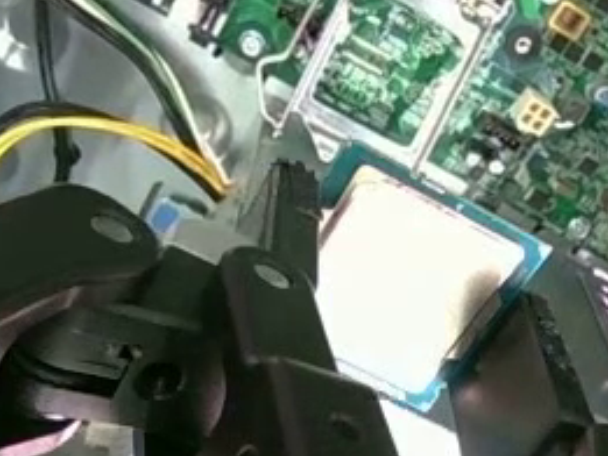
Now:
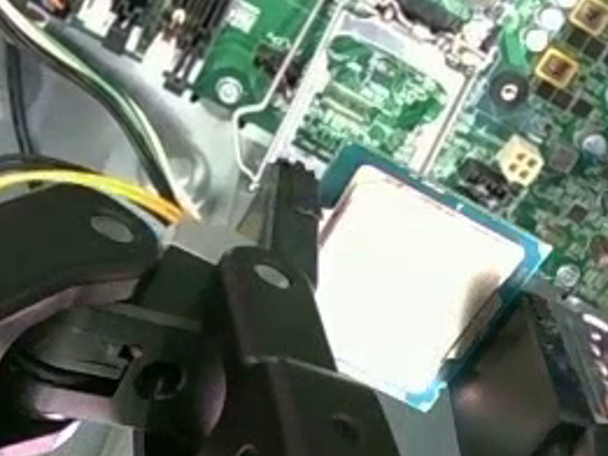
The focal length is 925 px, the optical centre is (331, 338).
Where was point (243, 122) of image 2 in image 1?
[266, 73]
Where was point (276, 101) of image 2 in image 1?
[297, 52]
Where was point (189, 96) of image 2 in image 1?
[213, 50]
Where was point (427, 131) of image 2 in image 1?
[443, 84]
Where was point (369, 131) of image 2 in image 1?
[387, 84]
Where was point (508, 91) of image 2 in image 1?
[522, 44]
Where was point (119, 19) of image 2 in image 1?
out of view
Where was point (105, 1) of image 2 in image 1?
out of view
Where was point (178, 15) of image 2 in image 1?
out of view
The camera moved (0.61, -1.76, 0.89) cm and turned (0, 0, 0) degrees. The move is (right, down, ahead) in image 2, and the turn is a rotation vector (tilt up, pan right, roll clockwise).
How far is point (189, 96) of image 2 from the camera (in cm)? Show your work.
In image 1: (213, 50)
Lens distortion: small
Without the rotation = (213, 50) rotated by (0, 0, 0) degrees = (213, 50)
Disparity in y = 50 − 96 = -46 px
Pixels from centre = 50 − 338 = -288 px
Depth = (focal length × move down − pixels from centre × move ahead) / disparity = (925 × (-1.76) − (-288) × 0.89) / (-46) = (-1628 − (-256.32)) / (-46) = -1371.68 / (-46) = 29.8 cm
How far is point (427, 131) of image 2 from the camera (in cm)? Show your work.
In image 1: (443, 84)
Lens distortion: small
Without the rotation = (443, 84) rotated by (0, 0, 0) degrees = (443, 84)
Disparity in y = 84 − 131 = -47 px
Pixels from centre = 84 − 338 = -254 px
Depth = (focal length × move down − pixels from centre × move ahead) / disparity = (925 × (-1.76) − (-254) × 0.89) / (-47) = (-1628 − (-226.06)) / (-47) = -1401.94 / (-47) = 29.8 cm
